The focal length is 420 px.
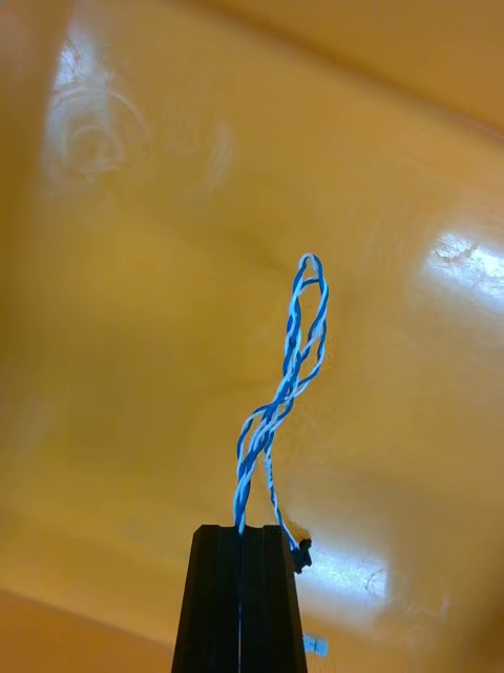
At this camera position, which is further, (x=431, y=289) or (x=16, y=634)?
(x=16, y=634)

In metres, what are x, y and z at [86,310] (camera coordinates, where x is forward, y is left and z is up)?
(0.162, 0.061, 0.010)

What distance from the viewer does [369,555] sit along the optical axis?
0.620 ft

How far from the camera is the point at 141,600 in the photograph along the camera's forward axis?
0.203 m

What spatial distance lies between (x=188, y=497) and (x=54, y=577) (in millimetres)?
85

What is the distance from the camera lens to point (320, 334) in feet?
0.525

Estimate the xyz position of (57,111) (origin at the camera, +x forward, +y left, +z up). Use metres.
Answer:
(0.142, 0.064, 0.077)

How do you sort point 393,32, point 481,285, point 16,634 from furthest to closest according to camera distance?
point 16,634 > point 481,285 > point 393,32

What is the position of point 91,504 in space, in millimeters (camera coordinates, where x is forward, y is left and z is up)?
(188, 69, -76)

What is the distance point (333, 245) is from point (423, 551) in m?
0.145

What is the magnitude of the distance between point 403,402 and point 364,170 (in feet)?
0.295

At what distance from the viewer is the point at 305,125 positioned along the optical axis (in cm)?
14.0

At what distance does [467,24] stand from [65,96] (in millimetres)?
133

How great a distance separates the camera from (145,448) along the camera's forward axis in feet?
0.583

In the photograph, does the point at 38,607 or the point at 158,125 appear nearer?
the point at 158,125

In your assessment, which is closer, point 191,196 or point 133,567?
point 191,196

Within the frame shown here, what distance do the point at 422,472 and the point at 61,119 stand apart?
19.6cm

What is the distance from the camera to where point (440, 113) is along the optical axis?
13.7cm

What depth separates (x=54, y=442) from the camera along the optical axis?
179 millimetres

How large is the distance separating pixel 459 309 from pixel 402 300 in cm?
2.2

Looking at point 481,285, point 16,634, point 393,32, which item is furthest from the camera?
point 16,634

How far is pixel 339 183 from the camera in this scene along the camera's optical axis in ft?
0.475

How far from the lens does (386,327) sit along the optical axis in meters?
0.158
